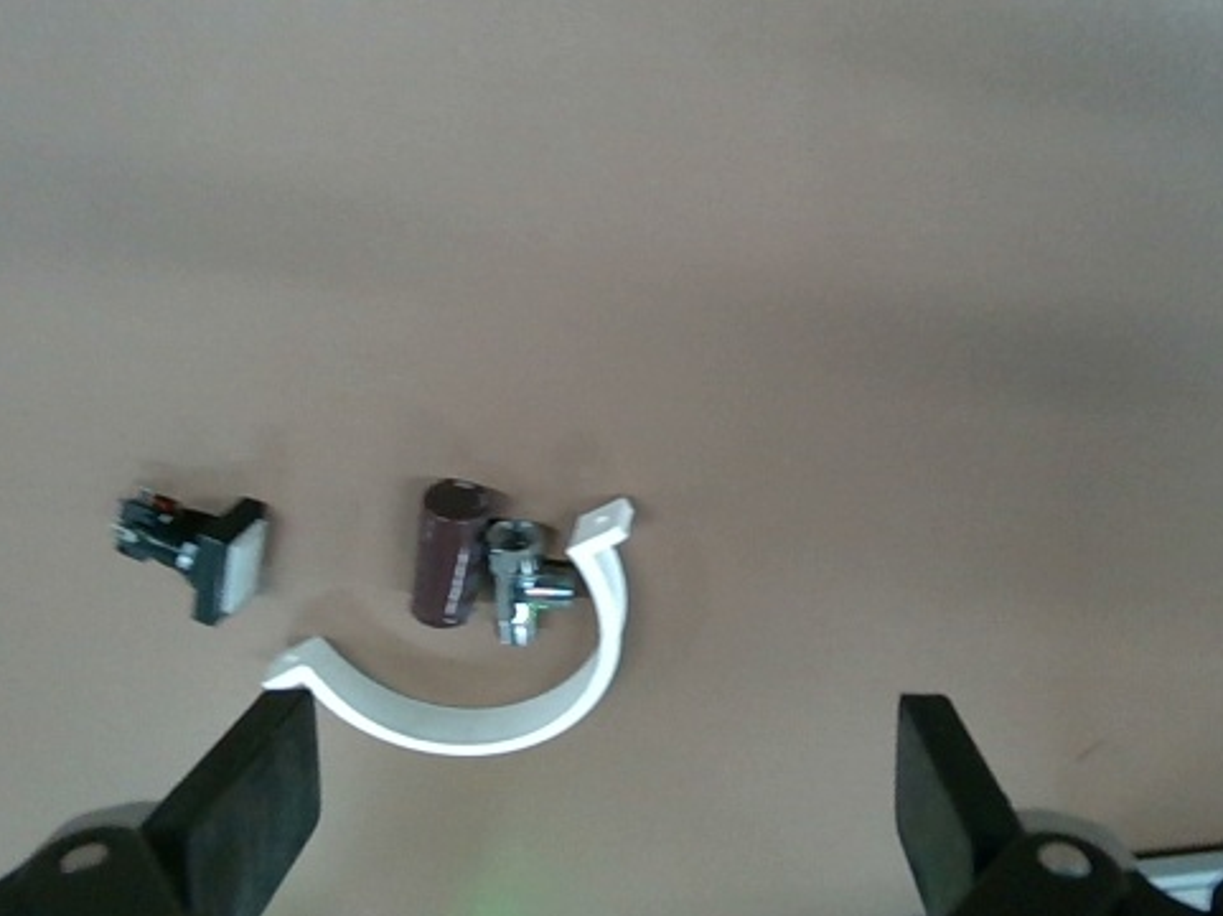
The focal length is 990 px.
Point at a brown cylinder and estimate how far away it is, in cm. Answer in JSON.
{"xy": [448, 548], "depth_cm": 41.8}
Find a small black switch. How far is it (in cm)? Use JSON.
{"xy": [204, 543], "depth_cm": 42.2}
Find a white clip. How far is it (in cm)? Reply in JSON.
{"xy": [479, 731], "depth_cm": 48.4}
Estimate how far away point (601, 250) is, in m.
0.386
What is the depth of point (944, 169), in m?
0.366
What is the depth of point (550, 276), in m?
0.391
